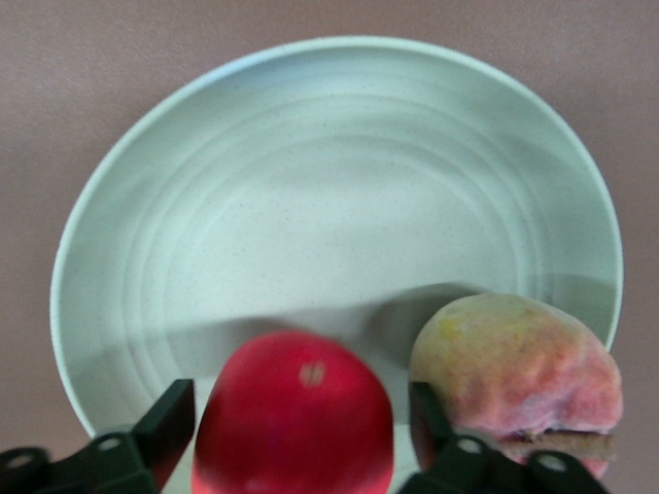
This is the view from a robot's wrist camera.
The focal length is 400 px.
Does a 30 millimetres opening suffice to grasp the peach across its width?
no
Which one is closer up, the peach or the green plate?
the peach
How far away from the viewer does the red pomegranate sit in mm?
about 128 millimetres
